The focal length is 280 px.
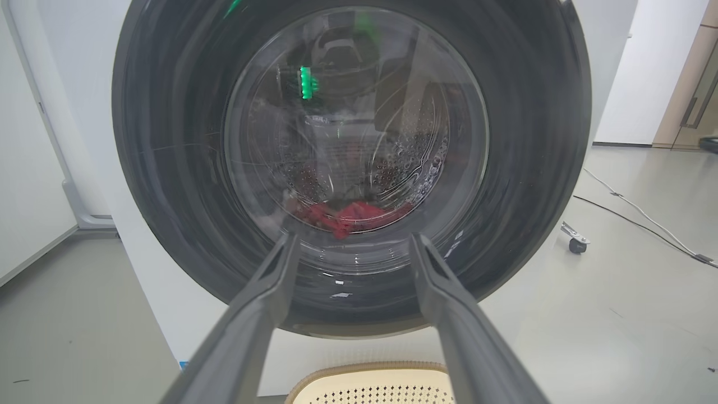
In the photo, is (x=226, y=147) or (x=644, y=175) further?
(x=644, y=175)

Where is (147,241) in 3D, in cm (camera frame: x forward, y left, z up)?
(31.8, 25.1, -5.3)

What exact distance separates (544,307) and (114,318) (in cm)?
109.2

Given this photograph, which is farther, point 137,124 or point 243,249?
point 243,249

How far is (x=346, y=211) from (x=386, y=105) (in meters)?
0.158

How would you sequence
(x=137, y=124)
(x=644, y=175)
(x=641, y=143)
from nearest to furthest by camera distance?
(x=137, y=124) < (x=644, y=175) < (x=641, y=143)

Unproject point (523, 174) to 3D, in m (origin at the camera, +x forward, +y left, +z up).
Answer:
(0.292, -0.176, 0.025)

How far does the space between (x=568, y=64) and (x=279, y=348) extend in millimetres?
496

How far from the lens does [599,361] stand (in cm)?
57.2

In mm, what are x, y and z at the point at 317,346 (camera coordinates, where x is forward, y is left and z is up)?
(417, 64, -228)

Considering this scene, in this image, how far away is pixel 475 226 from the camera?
33.2 centimetres

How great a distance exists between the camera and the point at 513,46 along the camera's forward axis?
24.4 cm

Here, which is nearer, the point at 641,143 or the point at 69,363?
the point at 69,363

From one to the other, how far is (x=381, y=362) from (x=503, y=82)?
404 millimetres

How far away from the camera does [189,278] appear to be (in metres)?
0.346

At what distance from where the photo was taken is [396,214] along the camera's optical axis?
0.406 m

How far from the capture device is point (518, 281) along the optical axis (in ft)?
1.323

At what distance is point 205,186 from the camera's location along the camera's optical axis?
29.7 centimetres

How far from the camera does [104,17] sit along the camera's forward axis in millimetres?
229

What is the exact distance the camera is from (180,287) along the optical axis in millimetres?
350

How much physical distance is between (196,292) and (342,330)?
0.198m

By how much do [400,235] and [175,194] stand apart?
0.272 meters

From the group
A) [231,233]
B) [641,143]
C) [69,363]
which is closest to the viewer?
[231,233]
